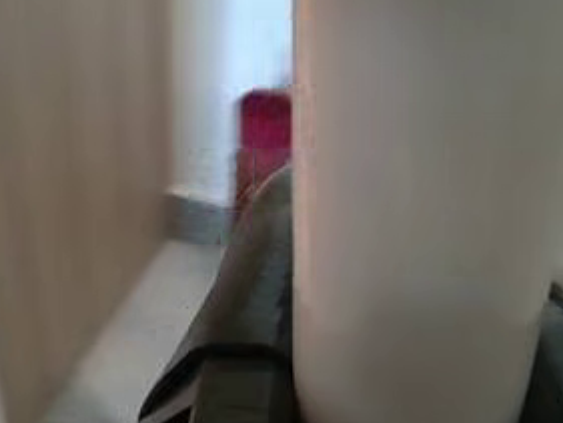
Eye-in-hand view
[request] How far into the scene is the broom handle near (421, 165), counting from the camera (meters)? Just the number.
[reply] 0.056
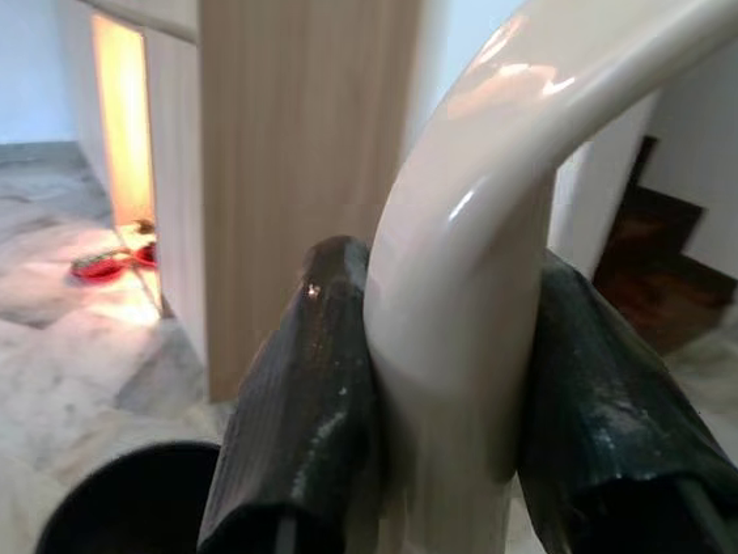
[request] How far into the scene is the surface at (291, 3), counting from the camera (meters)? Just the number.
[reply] 0.922
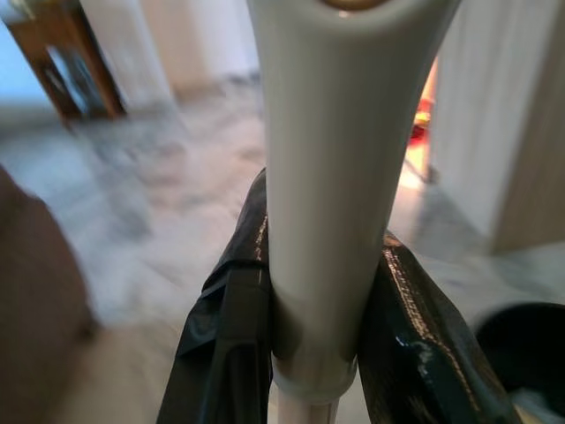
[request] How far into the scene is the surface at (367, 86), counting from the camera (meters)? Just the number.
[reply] 0.060
